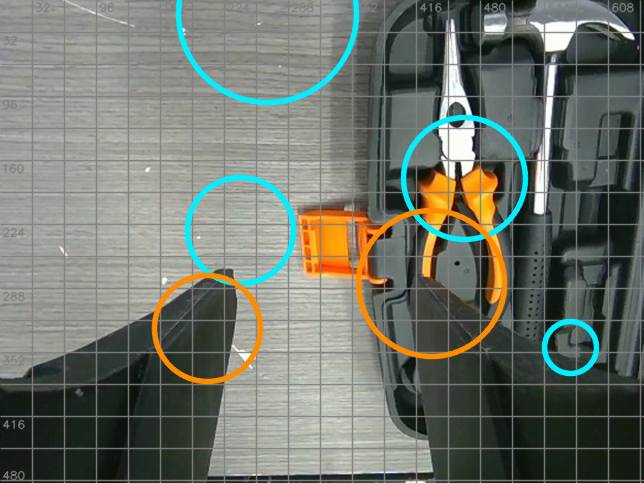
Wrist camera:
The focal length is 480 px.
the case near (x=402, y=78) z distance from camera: 234 mm.
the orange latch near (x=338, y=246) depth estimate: 269 mm.
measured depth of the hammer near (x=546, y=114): 229 mm.
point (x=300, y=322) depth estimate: 293 mm.
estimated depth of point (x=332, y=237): 266 mm.
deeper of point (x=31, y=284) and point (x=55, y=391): Point (x=31, y=284).
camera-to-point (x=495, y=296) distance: 264 mm.
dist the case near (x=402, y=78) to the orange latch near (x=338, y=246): 95 mm.
